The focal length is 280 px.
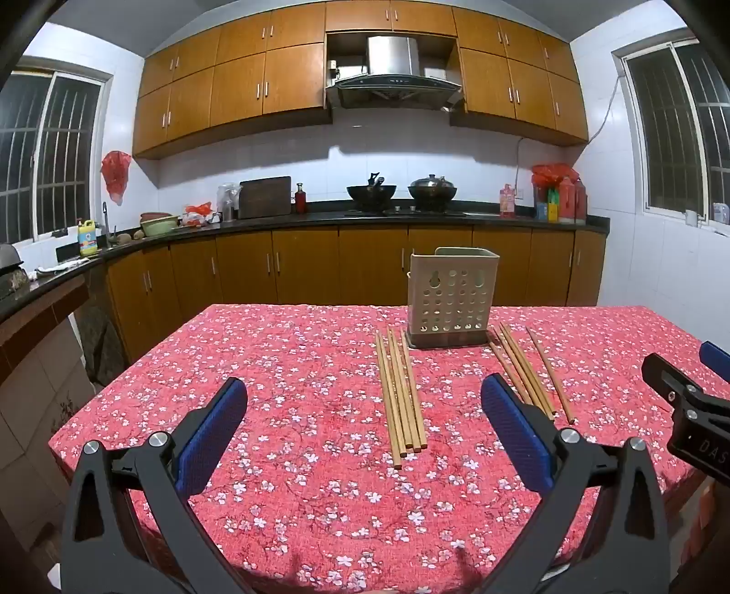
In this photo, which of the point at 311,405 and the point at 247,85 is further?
the point at 247,85

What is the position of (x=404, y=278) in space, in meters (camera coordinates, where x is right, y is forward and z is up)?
(0.224, 1.569, 0.102)

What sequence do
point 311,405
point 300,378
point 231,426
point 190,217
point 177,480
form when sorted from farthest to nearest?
point 190,217 → point 300,378 → point 311,405 → point 231,426 → point 177,480

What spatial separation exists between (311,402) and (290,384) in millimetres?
46

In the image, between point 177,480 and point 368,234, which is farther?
point 368,234

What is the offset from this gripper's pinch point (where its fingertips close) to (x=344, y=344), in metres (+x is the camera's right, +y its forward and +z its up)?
(-0.030, 0.303, -0.040)

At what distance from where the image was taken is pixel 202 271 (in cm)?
155.2

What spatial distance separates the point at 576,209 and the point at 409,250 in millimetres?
1417

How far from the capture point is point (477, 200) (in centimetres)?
195.7

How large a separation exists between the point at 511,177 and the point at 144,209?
10.010 feet

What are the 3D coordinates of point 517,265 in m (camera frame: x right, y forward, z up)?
(0.937, 1.542, 0.192)

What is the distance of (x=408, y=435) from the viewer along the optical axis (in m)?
0.247

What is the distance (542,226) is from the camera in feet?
4.808

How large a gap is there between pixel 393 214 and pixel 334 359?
1.302 m

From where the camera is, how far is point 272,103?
1415 millimetres

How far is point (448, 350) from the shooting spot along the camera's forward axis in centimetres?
41.0

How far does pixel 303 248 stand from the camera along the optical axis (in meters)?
1.513

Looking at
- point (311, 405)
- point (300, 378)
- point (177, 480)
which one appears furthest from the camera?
point (300, 378)

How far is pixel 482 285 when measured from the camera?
39.0 centimetres

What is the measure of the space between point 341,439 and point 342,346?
194 mm

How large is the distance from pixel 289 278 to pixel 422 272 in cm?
129.3

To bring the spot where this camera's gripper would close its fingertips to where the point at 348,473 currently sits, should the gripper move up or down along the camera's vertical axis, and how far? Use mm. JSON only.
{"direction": "down", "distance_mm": 117}

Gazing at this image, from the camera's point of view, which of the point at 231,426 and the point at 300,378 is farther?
the point at 300,378

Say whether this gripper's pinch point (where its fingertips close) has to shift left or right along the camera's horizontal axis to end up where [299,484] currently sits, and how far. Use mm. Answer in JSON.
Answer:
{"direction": "left", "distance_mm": 54}

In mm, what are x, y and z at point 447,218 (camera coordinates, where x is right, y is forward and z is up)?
(461, 1472, 433)

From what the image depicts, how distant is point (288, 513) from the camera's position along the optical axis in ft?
0.538

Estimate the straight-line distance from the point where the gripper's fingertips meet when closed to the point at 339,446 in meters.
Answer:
0.154
